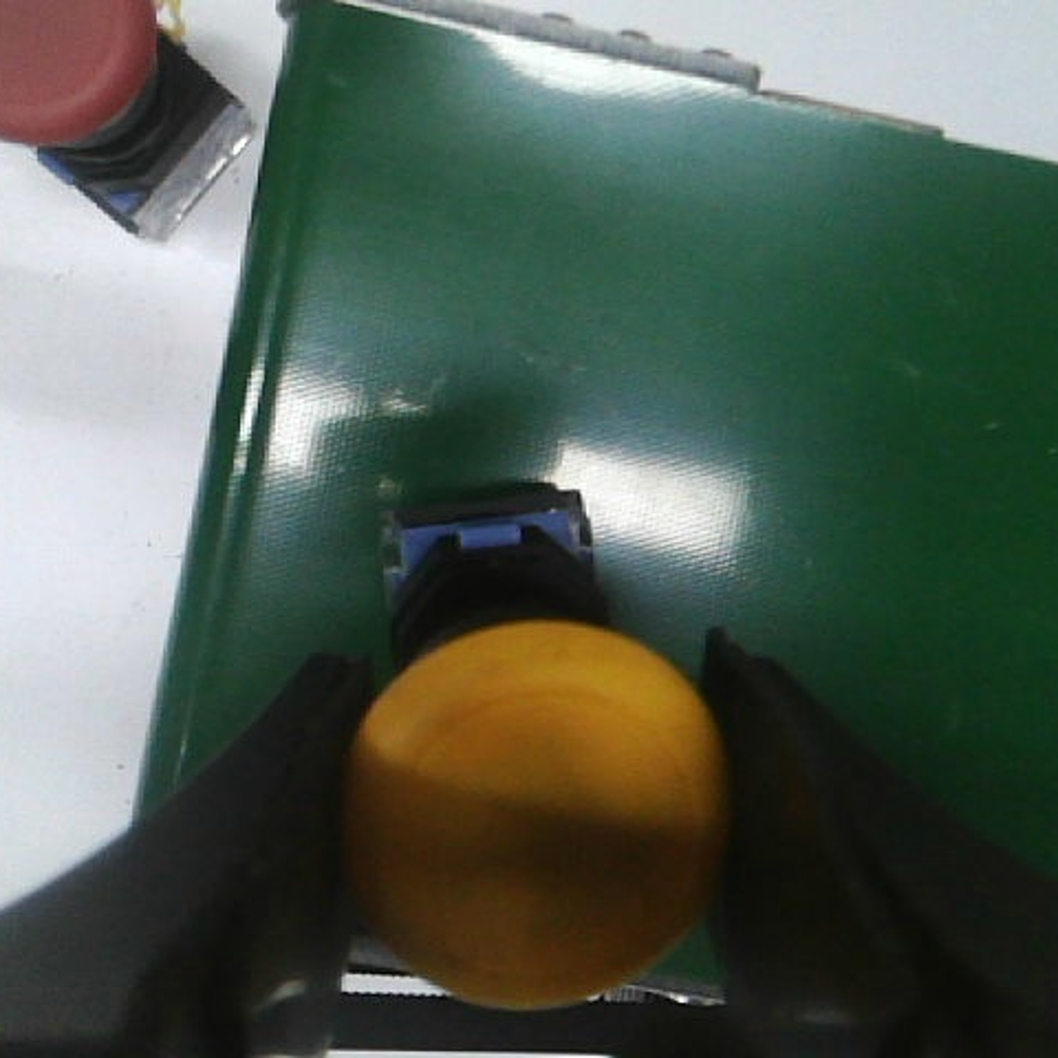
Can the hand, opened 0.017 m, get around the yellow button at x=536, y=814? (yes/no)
No.
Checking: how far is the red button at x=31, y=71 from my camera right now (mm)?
171 mm.
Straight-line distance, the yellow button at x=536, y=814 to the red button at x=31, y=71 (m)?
0.141 m.
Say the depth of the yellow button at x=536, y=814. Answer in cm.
10.2 cm.
